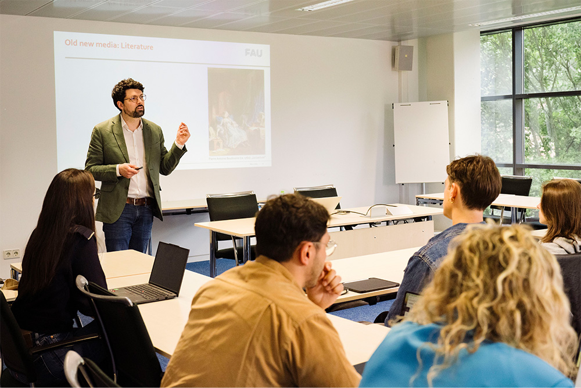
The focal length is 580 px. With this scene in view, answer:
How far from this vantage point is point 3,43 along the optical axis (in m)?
5.67

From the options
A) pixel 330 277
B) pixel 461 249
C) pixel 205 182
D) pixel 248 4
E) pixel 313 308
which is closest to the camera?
pixel 461 249

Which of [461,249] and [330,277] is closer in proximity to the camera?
[461,249]

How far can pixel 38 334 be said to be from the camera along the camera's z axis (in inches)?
97.6

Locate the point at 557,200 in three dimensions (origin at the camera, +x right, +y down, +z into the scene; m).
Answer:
(1.22, 0.03, 2.67)

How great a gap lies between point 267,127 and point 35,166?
275cm

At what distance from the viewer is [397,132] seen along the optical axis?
814 centimetres

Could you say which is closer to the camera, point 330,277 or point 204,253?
point 330,277

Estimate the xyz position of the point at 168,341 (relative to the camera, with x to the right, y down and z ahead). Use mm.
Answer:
(-436, 526, 2076)

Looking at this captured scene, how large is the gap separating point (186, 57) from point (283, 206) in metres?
5.53

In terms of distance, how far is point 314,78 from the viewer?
7.63m

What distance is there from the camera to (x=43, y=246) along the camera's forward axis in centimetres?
239

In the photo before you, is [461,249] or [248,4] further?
[248,4]

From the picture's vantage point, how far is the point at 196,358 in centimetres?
144

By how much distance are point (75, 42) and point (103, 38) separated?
11.8 inches

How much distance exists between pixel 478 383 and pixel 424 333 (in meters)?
0.12

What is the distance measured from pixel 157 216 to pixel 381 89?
4.84m

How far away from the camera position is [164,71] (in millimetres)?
6562

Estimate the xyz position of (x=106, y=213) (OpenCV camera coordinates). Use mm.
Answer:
(-1293, 134, 4086)

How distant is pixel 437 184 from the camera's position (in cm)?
841

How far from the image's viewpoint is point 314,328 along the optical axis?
4.45 ft

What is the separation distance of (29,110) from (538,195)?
6.32m

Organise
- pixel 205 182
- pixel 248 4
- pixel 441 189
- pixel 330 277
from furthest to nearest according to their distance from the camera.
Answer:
pixel 441 189
pixel 205 182
pixel 248 4
pixel 330 277
